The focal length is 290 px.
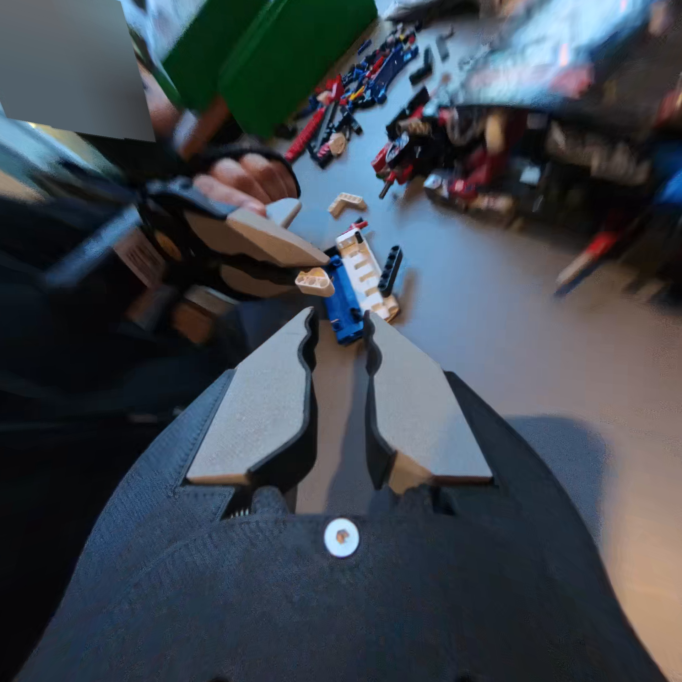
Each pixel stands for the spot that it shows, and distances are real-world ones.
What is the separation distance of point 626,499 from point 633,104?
0.13 metres

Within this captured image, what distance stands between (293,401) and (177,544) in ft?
0.13

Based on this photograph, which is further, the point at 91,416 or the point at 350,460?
the point at 91,416

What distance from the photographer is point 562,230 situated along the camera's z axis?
0.15 meters

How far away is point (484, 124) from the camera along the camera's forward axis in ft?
0.54

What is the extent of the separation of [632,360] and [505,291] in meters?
0.06

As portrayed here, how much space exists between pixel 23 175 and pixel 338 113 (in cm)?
417.4

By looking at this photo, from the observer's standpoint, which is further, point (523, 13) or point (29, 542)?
point (29, 542)

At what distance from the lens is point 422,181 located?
23.5cm

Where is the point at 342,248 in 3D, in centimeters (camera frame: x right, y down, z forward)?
(0.1, -7.9, 24.5)

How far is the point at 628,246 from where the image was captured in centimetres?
13.1

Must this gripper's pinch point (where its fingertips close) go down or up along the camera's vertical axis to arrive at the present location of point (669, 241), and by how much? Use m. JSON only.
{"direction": "up", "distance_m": 0.025}

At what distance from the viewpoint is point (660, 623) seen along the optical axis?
0.09 meters

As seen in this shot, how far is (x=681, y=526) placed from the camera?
0.303 feet

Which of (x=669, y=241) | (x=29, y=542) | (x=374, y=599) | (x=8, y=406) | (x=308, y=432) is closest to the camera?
(x=374, y=599)

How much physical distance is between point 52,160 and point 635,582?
1936 millimetres

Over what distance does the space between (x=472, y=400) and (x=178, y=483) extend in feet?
0.26

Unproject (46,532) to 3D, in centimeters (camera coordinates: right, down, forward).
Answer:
(-18.5, 12.0, 17.9)

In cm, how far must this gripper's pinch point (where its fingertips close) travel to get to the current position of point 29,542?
23.2

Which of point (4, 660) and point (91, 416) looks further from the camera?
point (91, 416)

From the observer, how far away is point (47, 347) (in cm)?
24.0

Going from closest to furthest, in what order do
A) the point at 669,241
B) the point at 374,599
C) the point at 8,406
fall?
the point at 374,599 → the point at 669,241 → the point at 8,406

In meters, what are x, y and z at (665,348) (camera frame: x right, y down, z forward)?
(0.126, 0.003, 0.111)

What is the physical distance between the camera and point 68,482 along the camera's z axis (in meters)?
0.20

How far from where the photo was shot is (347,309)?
209mm

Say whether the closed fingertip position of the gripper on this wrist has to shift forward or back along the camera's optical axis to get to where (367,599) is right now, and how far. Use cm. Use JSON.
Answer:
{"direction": "back", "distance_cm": 11.0}

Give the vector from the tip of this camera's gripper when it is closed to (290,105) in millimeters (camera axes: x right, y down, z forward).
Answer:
(-91, -408, 360)
